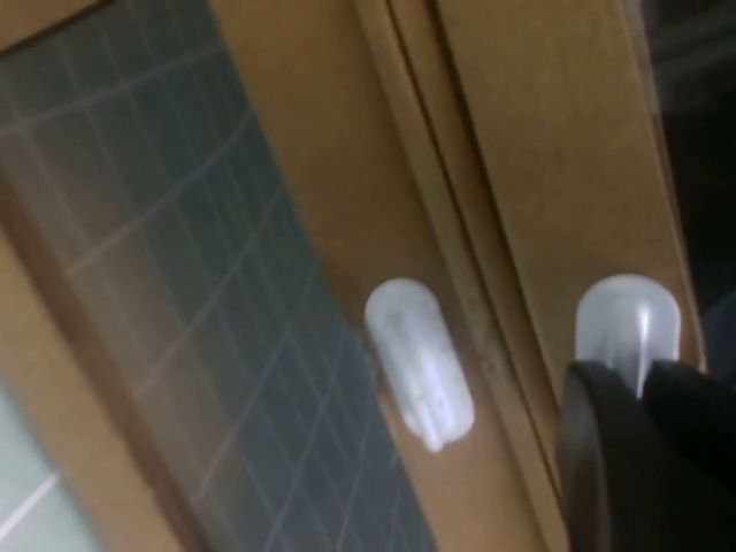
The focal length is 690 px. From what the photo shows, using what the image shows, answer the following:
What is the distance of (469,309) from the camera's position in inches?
5.25

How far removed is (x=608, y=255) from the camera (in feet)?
0.386

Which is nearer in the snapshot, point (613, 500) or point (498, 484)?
point (613, 500)

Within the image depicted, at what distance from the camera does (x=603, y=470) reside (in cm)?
7.6

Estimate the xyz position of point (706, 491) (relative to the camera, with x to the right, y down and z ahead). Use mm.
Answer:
(34, 21, 69)

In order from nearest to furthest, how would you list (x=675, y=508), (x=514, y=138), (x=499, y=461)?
1. (x=675, y=508)
2. (x=514, y=138)
3. (x=499, y=461)

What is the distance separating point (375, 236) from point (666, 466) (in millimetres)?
70

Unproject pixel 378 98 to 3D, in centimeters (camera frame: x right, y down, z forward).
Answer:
(0.3, -3.2, 11.9)

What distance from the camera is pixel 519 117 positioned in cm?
11.0

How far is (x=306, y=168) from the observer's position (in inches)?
5.06

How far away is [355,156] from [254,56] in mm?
24

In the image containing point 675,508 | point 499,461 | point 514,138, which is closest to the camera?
point 675,508

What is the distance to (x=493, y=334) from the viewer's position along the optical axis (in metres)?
0.135

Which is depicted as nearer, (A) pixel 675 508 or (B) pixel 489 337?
(A) pixel 675 508

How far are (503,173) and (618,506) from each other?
0.210ft

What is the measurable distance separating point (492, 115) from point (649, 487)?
0.063 meters

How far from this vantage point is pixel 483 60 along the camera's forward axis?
0.352 ft

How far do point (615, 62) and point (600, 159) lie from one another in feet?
0.049

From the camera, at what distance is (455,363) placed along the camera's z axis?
0.139 metres

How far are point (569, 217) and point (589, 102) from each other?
0.063 ft

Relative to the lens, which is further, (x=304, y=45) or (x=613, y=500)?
(x=304, y=45)

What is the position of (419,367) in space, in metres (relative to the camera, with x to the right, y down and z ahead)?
(0.012, 0.016, 0.135)

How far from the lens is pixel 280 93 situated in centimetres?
12.3
